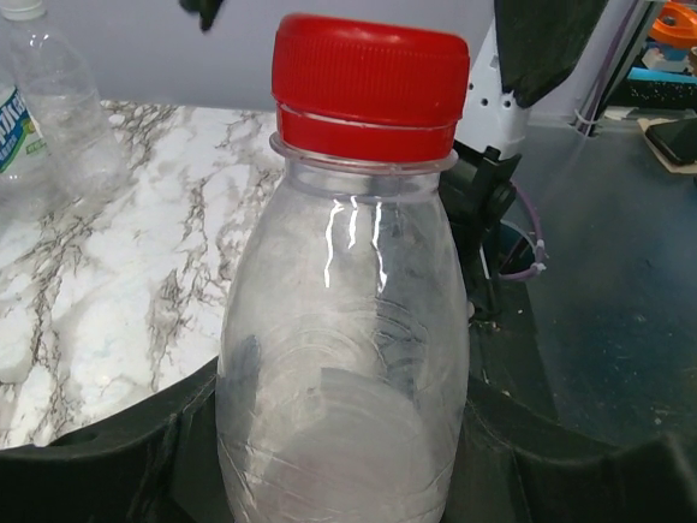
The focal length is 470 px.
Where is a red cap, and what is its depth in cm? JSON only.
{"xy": [365, 90], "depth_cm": 6.6}
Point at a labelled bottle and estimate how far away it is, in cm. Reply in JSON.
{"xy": [11, 156], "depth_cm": 43.7}
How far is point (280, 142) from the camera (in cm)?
7.6
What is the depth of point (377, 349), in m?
0.084
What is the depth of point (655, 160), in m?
0.680
